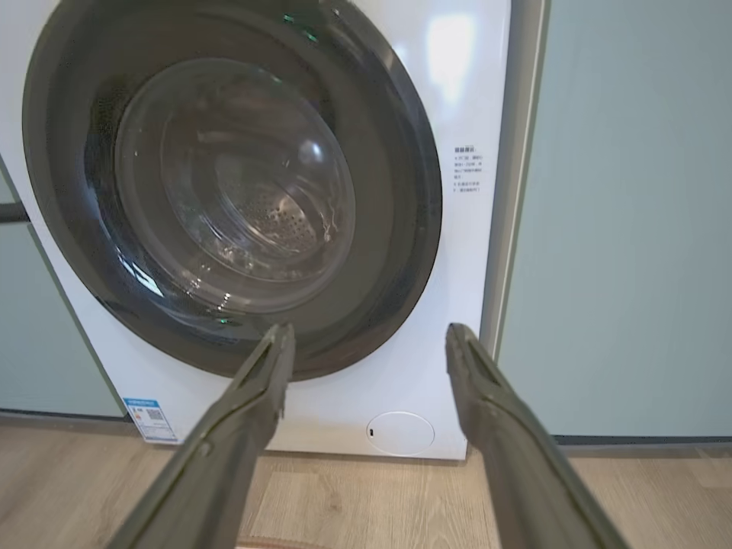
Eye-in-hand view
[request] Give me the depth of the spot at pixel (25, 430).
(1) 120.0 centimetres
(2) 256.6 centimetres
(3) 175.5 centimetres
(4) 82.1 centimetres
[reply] (4)
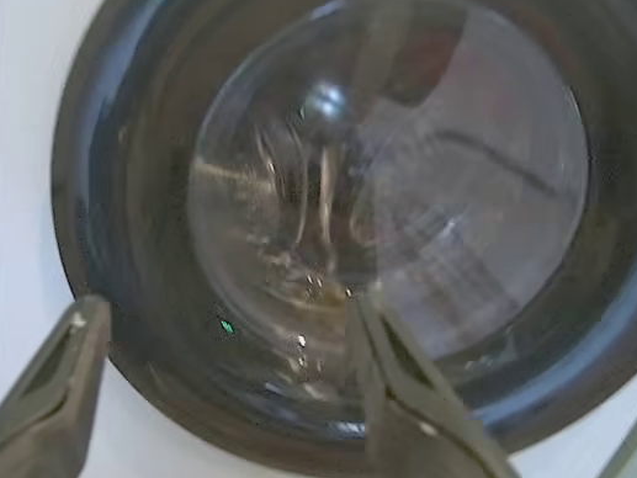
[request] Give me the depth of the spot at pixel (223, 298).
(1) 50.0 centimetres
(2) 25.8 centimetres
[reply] (1)
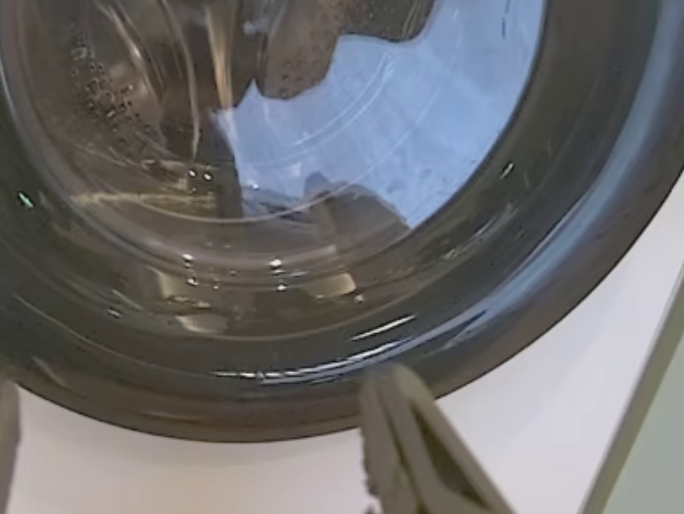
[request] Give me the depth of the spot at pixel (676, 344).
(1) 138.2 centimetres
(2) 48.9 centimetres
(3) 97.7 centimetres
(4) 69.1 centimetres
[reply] (4)
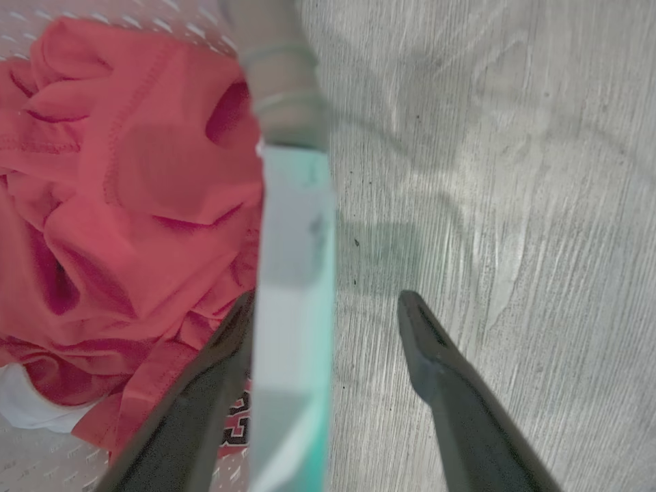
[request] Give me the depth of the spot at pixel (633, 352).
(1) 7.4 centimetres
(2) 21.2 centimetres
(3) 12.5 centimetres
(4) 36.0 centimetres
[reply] (2)
